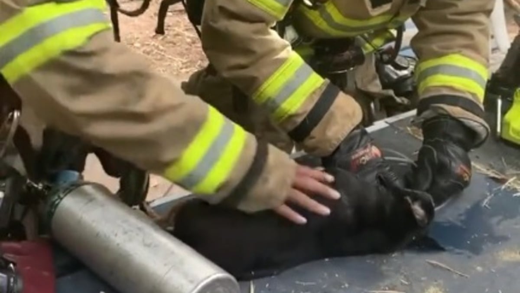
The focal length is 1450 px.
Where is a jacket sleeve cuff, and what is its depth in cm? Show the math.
Position in the image: (263, 181)
Edge pixels: (240, 209), (286, 153)
Size in the image = sqrt((286 - 240)**2 + (209 - 153)**2) = 72 px
Real size ~ 14.3 cm
Depth = focal length * real size / size in the image = 1450 * 14.3 / 72 = 288.0 cm
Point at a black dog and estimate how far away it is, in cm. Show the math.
Position in the image: (310, 240)
Edge pixels: (175, 236), (433, 211)
Size in the image = sqrt((433 - 175)**2 + (236 - 211)**2) = 259 px
Real size ~ 53.6 cm
Depth = focal length * real size / size in the image = 1450 * 53.6 / 259 = 300.1 cm
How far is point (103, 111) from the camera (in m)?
2.679
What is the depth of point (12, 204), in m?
2.948
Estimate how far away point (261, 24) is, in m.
3.083
